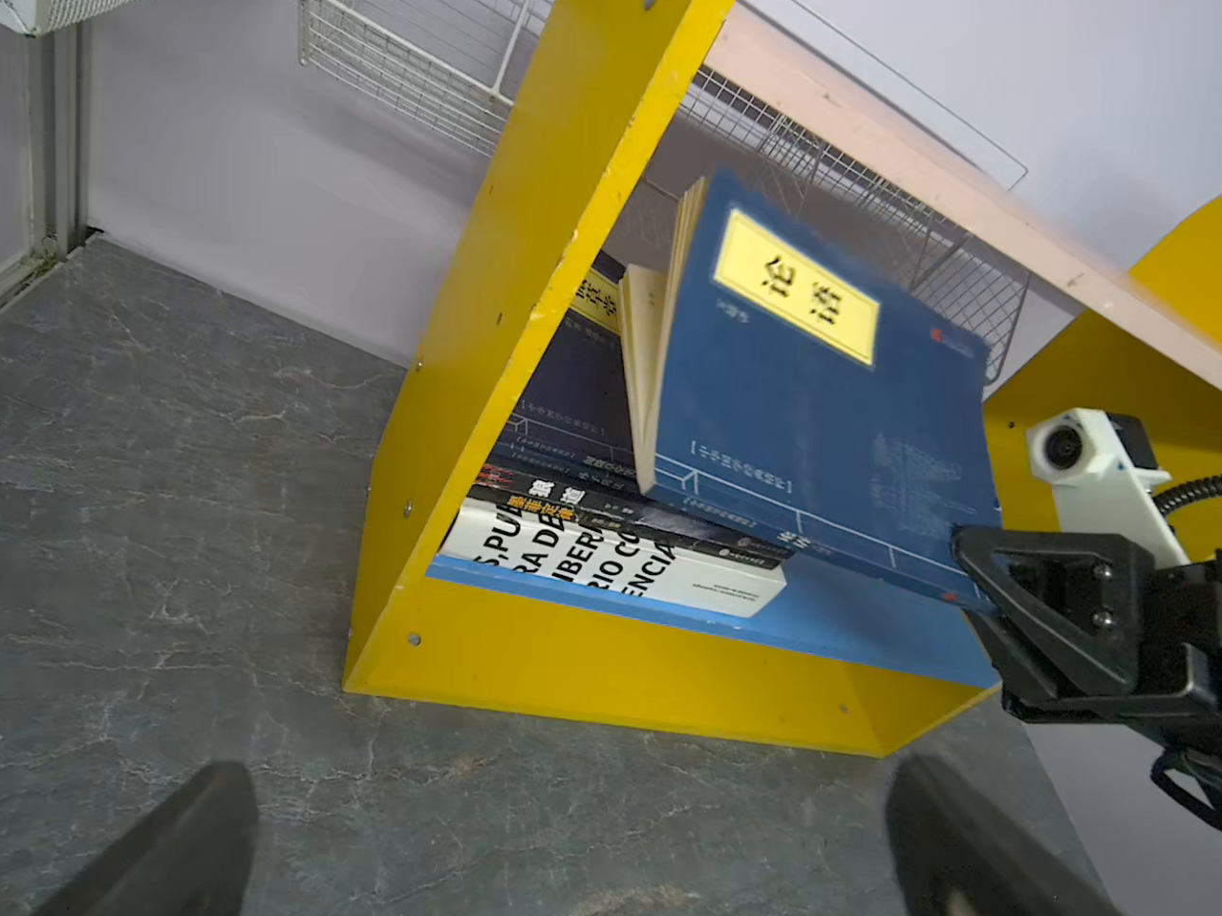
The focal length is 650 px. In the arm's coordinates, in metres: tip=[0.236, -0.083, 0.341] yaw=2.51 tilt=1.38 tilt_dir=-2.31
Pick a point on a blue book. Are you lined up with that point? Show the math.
Blue book: at (805, 382)
Spot straight below the gripper: below the image
Gap right in the image ≈ 0.122 m
Gap up in the image ≈ 0.182 m
Image right, in the arm's axes = (cos(yaw), sin(yaw)) = (cos(2.51), sin(2.51)) = (-0.807, 0.590)
Image up, in the arm's axes = (-sin(yaw), cos(yaw)) = (-0.590, -0.807)
Move = gap right × image right + gap up × image up = 0.122 × (-0.807, 0.590) + 0.182 × (-0.590, -0.807) = (-0.206, -0.075) m
Goal = tip + move = (0.236, -0.083) + (-0.206, -0.075) = (0.030, -0.158) m
Length of the move = √((-0.206)² + (-0.075)²) = 0.219 m
Lined up (within 0.02 m)? 0.219 ≥ 0.02, so no
